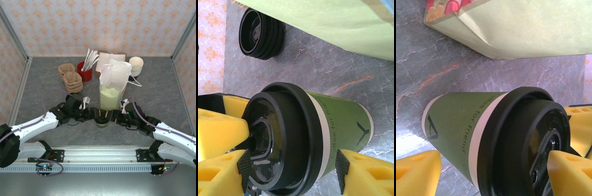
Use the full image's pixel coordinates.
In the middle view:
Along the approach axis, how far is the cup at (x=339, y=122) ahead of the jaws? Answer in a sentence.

Measured along the approach axis, the fingertips are short of the cup at (x=339, y=122) by 3.6 cm.

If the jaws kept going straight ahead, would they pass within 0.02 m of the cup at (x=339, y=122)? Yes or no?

no

